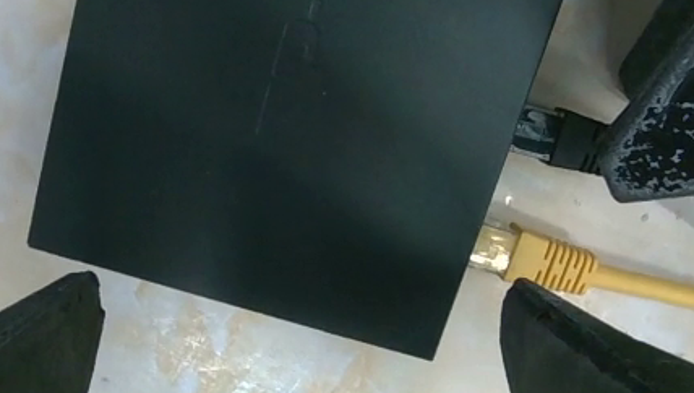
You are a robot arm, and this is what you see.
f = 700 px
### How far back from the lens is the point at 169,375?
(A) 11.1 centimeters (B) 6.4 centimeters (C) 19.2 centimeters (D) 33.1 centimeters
C

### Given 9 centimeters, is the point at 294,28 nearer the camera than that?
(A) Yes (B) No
B

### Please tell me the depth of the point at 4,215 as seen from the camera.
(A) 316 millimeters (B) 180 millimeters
B

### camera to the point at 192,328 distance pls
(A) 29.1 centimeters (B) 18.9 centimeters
B

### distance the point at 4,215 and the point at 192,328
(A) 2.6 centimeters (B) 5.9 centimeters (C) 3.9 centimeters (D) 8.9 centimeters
B

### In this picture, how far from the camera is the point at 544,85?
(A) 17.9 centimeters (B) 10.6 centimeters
A

